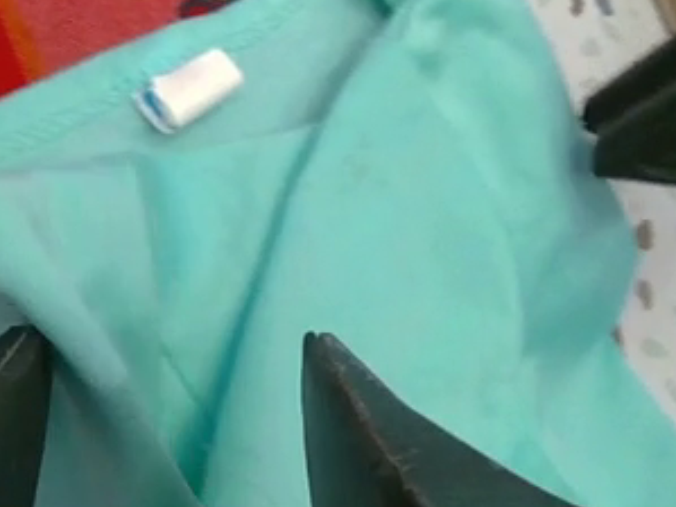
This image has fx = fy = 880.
Operator: Between the point at (x=258, y=336) and the point at (x=387, y=57), which is further from where the shot was taken?
Robot: the point at (x=387, y=57)
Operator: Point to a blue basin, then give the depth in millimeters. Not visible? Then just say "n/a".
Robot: n/a
Operator: What's the distance from my viewpoint to the smooth white neck label? Not visible? Then just say "n/a".
Robot: 209 millimetres
Operator: In terms of distance to the camera, which is greater: the point at (x=498, y=161) or the point at (x=109, y=44)?
Robot: the point at (x=498, y=161)
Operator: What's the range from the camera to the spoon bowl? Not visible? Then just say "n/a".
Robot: n/a
